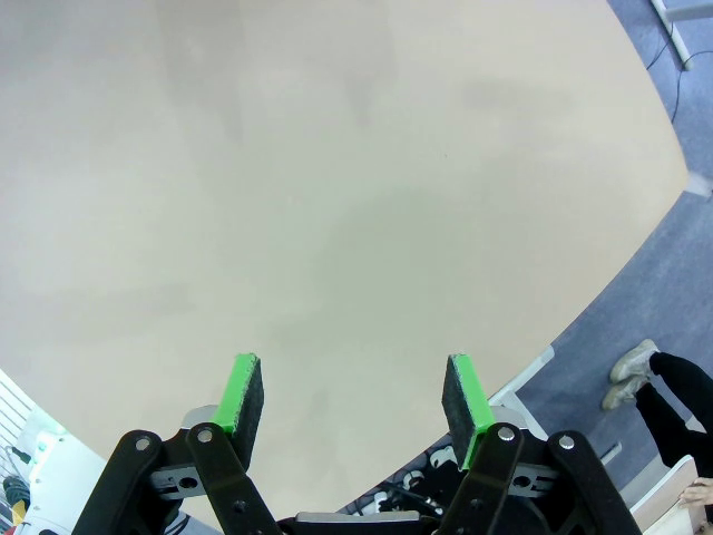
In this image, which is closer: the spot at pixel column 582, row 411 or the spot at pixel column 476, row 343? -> spot at pixel column 476, row 343
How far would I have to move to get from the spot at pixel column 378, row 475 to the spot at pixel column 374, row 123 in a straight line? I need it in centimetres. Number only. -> 29.5
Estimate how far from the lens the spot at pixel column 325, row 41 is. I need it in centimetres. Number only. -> 22.2
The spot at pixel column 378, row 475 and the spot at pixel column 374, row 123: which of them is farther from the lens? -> spot at pixel column 378, row 475
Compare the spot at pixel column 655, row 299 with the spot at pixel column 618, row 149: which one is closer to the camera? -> spot at pixel column 618, row 149
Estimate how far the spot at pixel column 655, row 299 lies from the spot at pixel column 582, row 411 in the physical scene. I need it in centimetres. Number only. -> 60.1
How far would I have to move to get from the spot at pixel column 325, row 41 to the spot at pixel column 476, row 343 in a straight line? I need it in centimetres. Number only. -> 24.6
